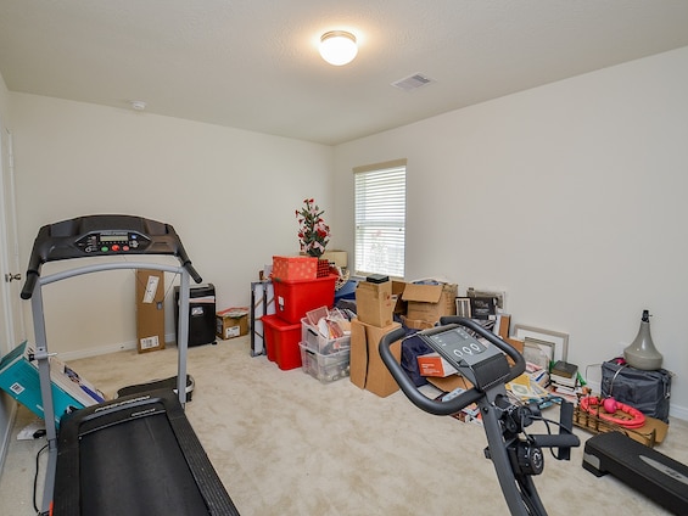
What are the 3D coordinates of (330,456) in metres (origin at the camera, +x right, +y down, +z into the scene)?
(-0.08, 1.17, 2.04)

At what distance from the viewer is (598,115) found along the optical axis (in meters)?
2.65

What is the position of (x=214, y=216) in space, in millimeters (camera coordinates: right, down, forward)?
(-1559, -509, 4234)

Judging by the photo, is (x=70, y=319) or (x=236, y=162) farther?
(x=236, y=162)

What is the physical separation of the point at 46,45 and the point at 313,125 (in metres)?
2.45

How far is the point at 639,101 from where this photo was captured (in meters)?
2.46

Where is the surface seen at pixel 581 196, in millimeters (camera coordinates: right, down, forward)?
(1923, -497, 2777)

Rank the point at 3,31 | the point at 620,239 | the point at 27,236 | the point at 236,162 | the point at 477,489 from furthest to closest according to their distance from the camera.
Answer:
the point at 236,162 > the point at 27,236 > the point at 620,239 > the point at 3,31 > the point at 477,489

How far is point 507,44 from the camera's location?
2.26 meters

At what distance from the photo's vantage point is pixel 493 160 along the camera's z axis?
131 inches

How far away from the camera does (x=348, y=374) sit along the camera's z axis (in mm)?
3107

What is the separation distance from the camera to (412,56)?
96.0 inches

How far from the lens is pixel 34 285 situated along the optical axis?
5.33 ft

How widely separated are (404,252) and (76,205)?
11.4ft

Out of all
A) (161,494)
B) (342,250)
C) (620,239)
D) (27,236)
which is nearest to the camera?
(161,494)

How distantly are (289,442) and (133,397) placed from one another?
37.5 inches

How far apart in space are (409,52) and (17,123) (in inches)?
136

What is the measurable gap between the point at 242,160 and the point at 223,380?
2687mm

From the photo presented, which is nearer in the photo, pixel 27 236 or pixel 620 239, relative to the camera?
pixel 620 239

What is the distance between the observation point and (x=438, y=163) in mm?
3795

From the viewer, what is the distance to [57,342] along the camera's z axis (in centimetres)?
341

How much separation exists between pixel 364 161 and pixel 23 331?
13.3ft
